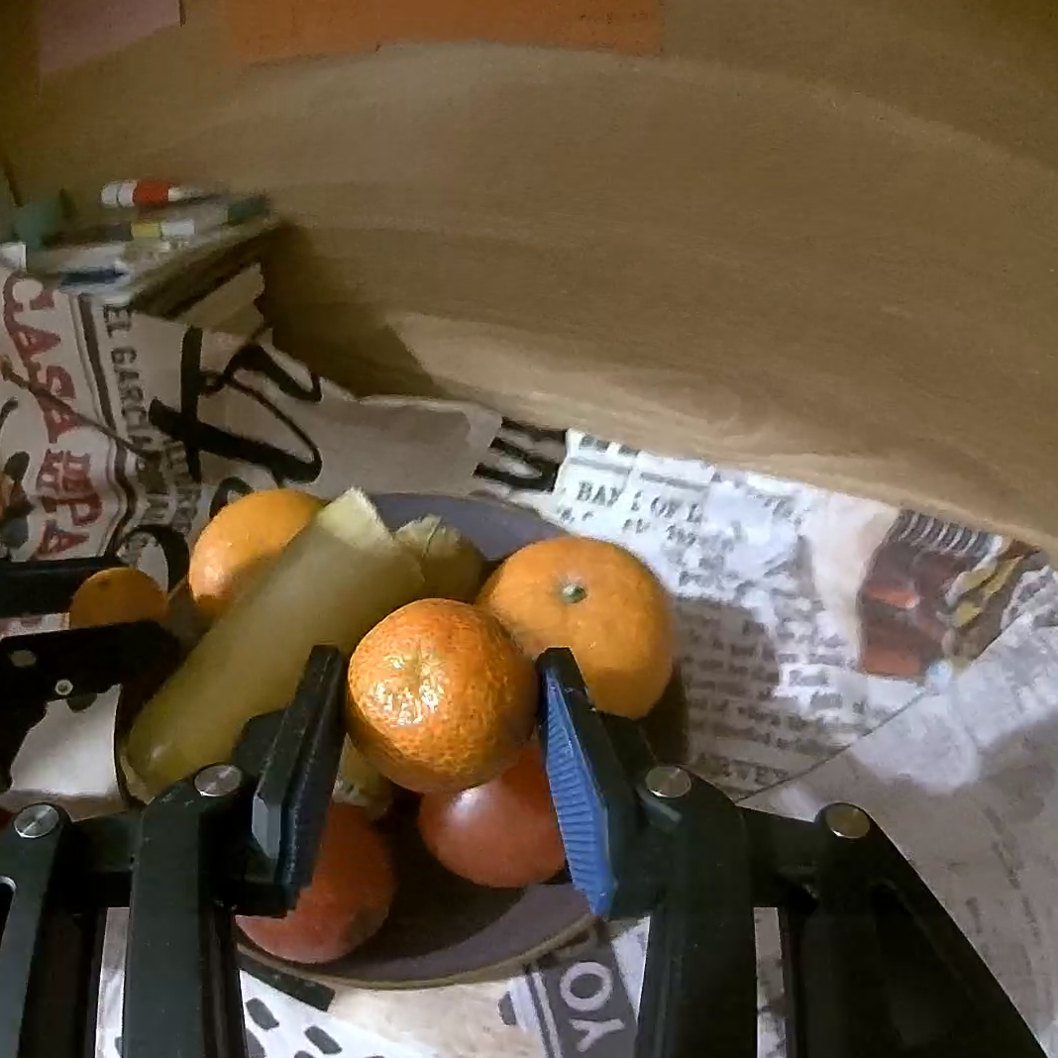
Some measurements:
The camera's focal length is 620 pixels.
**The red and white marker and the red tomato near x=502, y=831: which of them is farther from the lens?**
red and white marker

